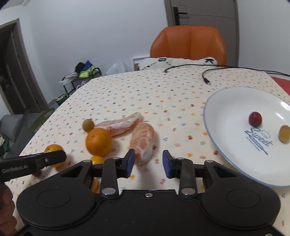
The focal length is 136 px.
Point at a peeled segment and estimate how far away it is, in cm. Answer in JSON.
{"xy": [143, 141], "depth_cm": 17.1}
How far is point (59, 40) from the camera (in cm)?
145.7
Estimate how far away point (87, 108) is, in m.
0.316
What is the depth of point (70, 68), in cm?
176.6
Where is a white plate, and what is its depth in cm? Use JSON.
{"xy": [235, 116], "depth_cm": 19.6}
